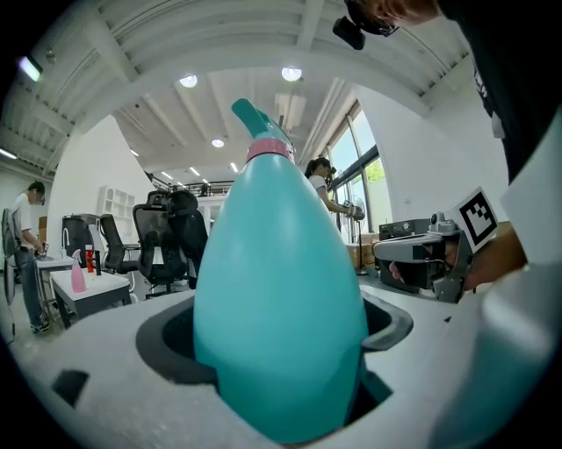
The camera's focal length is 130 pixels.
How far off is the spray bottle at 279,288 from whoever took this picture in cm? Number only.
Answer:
5
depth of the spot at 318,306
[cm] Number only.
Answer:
5
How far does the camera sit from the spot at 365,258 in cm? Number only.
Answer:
233
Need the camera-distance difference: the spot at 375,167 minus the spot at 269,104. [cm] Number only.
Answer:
-106
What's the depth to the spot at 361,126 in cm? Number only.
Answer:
299
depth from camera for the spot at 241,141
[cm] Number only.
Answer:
603
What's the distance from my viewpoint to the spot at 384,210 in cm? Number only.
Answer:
272
